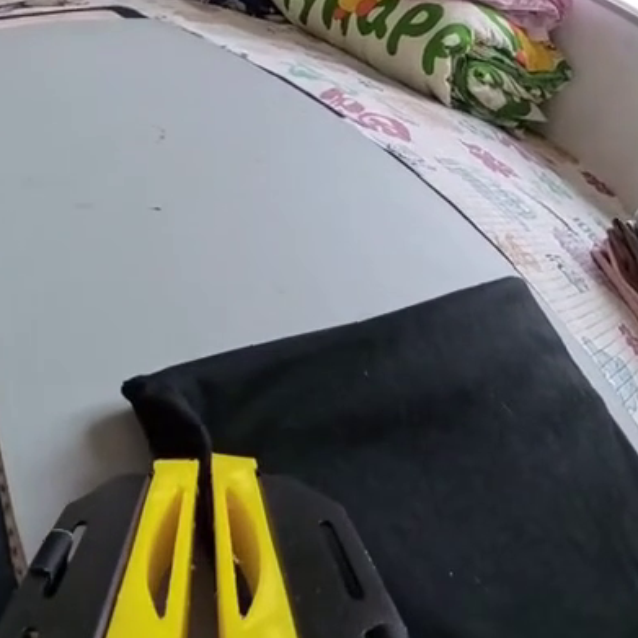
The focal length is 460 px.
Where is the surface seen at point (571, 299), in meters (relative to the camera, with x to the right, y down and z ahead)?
(0.364, -0.046, 0.636)

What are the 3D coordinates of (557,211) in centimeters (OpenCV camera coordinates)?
(52.9, -25.9, 98.4)

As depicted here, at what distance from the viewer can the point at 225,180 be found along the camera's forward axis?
18.58 inches

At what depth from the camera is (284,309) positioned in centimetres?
34.8

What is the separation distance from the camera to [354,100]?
3.223 feet

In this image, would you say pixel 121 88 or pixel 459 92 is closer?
pixel 121 88

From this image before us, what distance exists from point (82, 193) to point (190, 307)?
0.180 metres

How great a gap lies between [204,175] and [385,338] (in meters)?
0.272

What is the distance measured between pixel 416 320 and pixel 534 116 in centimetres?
171.3

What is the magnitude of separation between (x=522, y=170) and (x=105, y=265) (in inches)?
45.11

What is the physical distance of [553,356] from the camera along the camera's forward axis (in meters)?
0.394

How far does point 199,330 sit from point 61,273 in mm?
114

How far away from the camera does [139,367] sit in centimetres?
26.4

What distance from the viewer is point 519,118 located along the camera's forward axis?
1.620 m

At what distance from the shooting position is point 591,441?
339 mm

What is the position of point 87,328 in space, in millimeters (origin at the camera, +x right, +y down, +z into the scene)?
(-147, 1, 273)

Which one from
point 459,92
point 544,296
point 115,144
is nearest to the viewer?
point 115,144

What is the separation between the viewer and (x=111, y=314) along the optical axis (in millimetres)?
289

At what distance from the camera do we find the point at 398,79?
1457 mm

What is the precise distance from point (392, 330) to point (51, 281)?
24.3 centimetres

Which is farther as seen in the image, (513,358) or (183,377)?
(513,358)

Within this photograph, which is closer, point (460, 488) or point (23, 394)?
point (23, 394)

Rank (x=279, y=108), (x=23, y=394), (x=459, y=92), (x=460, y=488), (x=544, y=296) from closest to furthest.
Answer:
(x=23, y=394)
(x=460, y=488)
(x=544, y=296)
(x=279, y=108)
(x=459, y=92)
